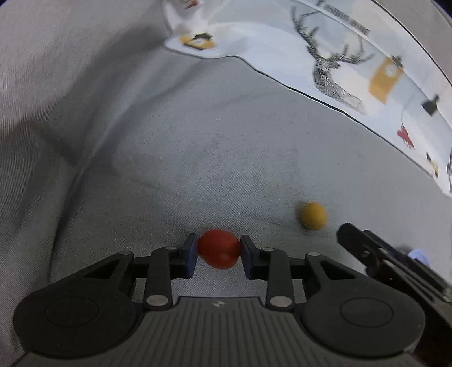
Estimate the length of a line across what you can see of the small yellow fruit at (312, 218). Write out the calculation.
True size ≈ 3.0 cm
Edges: (312, 201), (312, 231)
Apparent size = 231 - 201 = 30 px
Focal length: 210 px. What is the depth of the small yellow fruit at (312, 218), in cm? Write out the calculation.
Distance from the camera = focal length · true size / apparent size = 210 · 3.0 / 30 = 21.0 cm
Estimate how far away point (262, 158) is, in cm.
22.1
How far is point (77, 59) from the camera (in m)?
0.089
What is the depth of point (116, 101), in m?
0.200
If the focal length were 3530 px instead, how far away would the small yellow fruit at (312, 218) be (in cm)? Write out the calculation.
Distance from the camera = focal length · true size / apparent size = 3530 · 3.0 / 30 = 353.0 cm
